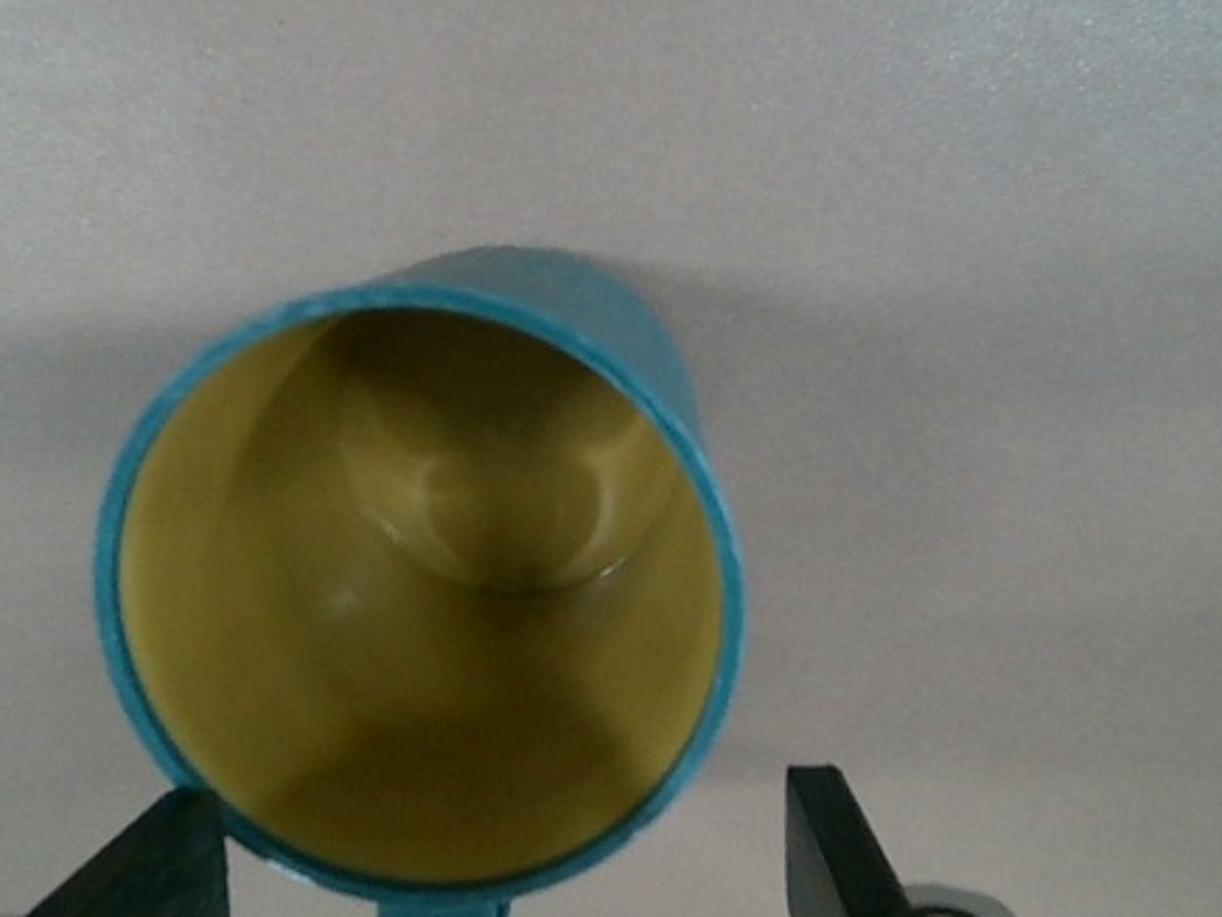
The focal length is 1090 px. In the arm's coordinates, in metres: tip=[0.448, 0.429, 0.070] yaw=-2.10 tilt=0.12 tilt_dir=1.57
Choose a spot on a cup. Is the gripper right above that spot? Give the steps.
Cup: pixel (419, 579)
Going straight down, the gripper lands at: (504, 797)
Offset right in the image ≈ -0.023 m
Offset up in the image ≈ 0.019 m
Image right, in the arm's axes = (cos(yaw), sin(yaw)) = (cos(-2.10), sin(-2.10)) = (-0.505, -0.863)
Image up, in the arm's axes = (-sin(yaw), cos(yaw)) = (0.863, -0.505)
Move = offset right · image right + offset up · image up = -0.023 · (-0.505, -0.863) + 0.019 · (0.863, -0.505) = (0.028, 0.010) m
Target = tip + move = (0.448, 0.429) + (0.028, 0.010) = (0.476, 0.439) m
Distance to move = √(0.028² + 0.010²) = 0.030 m
Lined up (within 0.02 m)? 0.030 ≥ 0.02, so no
